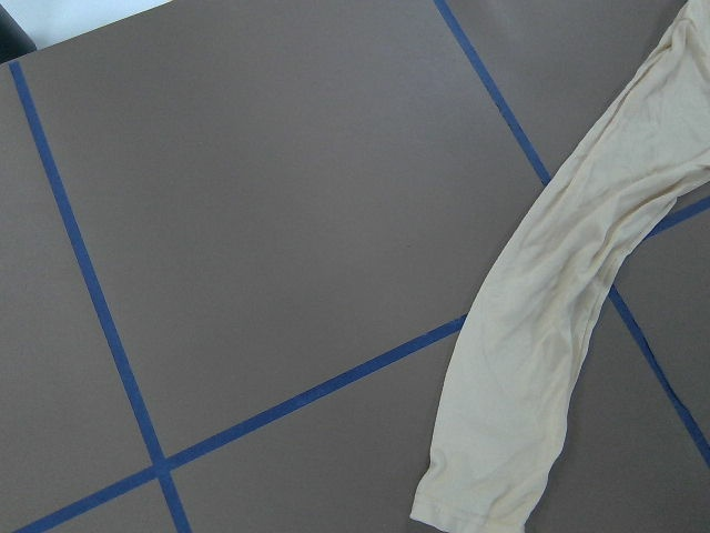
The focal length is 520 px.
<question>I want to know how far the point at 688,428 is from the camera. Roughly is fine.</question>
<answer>approximately 42 cm</answer>
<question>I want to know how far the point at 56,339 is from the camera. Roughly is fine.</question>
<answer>approximately 42 cm</answer>
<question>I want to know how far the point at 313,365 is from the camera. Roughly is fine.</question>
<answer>approximately 42 cm</answer>
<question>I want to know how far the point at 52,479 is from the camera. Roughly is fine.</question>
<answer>approximately 39 cm</answer>
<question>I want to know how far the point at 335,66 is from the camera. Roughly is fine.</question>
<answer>approximately 49 cm</answer>
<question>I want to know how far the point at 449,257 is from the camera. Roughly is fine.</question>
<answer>approximately 45 cm</answer>
